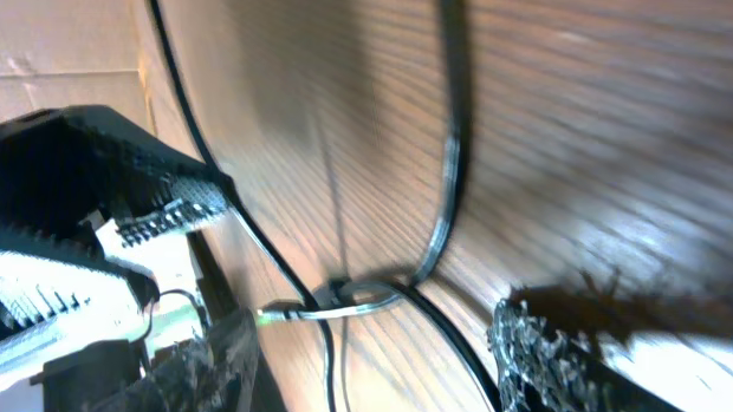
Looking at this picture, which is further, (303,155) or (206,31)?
(206,31)

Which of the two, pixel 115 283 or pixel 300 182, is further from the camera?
pixel 300 182

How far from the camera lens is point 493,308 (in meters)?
0.096

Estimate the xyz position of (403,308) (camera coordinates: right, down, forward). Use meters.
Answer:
(0.013, 0.034, 0.129)

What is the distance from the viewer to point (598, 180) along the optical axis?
2.64 inches

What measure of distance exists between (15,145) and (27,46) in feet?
2.251

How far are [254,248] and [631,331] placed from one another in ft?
0.876

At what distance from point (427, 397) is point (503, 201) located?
80mm

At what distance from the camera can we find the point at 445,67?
0.300 feet

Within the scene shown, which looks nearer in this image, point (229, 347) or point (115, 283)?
point (229, 347)

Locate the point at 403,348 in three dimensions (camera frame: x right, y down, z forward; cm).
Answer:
(1.3, 5.0, 13.5)

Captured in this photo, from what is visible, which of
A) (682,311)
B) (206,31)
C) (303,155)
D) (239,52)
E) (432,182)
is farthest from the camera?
(206,31)

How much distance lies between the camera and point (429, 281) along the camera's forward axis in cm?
11.4

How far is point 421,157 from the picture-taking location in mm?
106

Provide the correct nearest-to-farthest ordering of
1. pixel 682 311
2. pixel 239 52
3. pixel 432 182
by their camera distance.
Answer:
pixel 682 311
pixel 432 182
pixel 239 52

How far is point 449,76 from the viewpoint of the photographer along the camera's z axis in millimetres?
91

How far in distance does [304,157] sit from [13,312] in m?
0.112

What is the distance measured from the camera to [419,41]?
97mm

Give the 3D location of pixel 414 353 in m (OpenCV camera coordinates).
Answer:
(0.016, 0.050, 0.129)

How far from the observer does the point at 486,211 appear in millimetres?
91

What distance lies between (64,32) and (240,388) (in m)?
0.814

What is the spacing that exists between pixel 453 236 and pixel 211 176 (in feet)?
0.356

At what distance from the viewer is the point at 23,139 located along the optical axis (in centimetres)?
14.9
